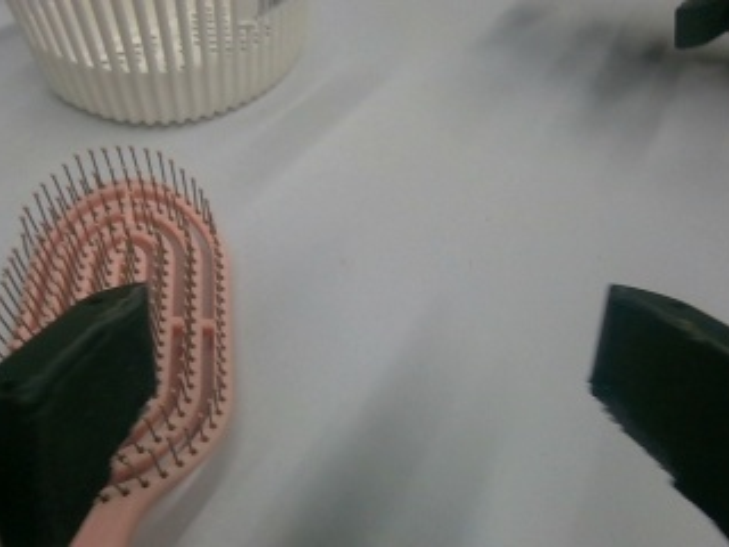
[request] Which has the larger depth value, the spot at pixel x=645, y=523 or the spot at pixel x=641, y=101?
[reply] The spot at pixel x=641, y=101.
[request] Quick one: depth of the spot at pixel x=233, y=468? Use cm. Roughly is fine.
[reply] 15 cm.
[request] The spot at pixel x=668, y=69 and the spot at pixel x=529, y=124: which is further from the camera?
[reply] The spot at pixel x=668, y=69.
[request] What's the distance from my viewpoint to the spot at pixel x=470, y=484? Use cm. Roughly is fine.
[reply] 16 cm.
